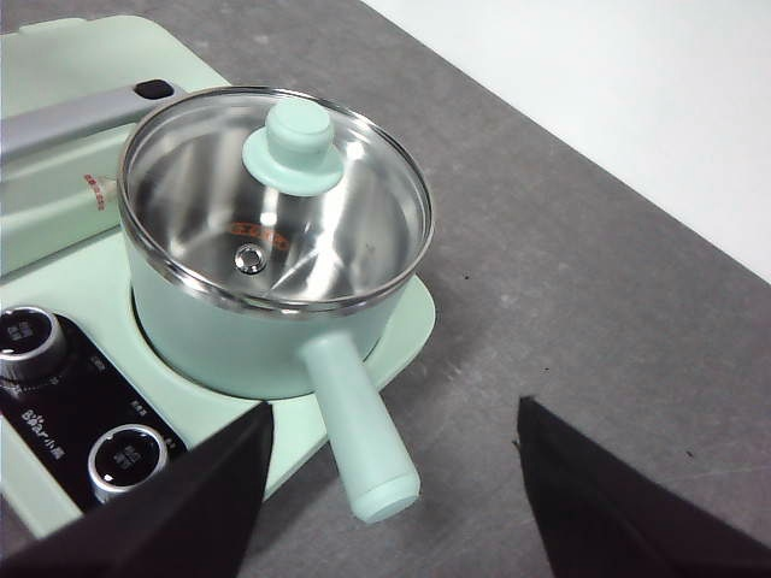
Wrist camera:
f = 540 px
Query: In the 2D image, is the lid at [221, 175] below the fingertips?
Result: no
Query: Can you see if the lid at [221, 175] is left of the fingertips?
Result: yes
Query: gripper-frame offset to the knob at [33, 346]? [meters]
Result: left by 0.176; down by 0.050; forward by 0.133
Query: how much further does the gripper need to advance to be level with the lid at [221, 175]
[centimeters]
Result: 19.8
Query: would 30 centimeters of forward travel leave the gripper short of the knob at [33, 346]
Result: no
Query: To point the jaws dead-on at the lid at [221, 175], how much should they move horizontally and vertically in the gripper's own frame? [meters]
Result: left by 0.096; up by 0.021
